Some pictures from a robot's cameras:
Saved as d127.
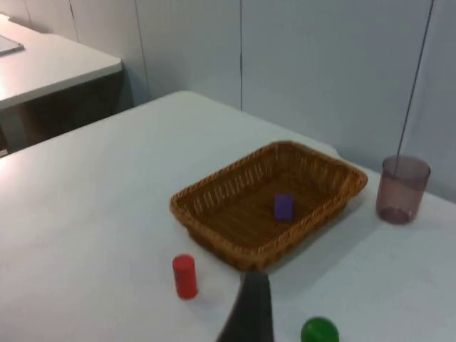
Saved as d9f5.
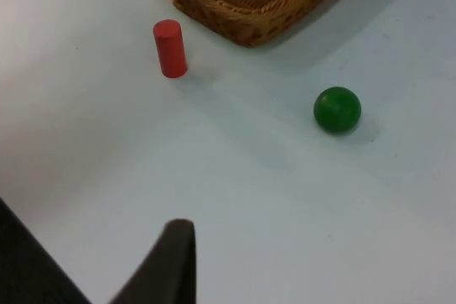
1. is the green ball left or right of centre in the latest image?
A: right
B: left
A
